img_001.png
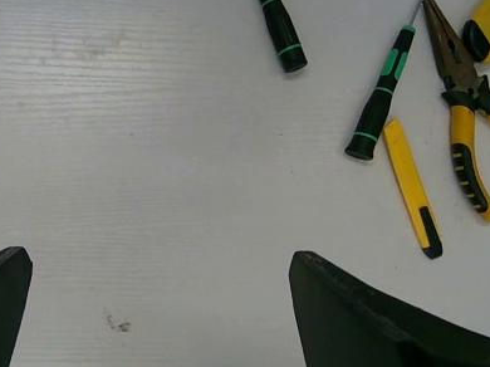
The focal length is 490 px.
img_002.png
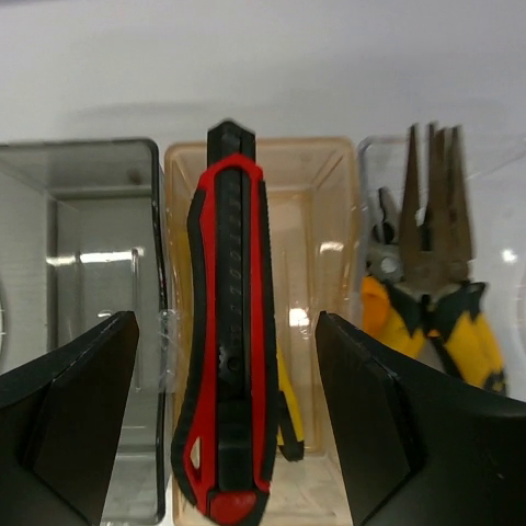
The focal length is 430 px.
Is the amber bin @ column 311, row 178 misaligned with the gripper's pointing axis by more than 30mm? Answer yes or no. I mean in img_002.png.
Yes.
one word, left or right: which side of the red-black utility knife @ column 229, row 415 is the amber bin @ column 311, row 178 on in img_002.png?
right
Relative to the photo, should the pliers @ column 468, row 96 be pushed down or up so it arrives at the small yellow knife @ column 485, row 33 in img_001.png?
up
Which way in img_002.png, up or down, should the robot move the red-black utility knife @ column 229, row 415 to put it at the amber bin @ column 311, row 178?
up
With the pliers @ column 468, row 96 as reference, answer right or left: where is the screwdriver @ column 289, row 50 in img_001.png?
left
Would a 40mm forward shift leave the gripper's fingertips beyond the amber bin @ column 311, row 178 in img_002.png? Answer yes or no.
No.
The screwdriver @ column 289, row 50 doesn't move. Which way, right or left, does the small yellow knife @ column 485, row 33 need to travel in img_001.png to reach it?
left
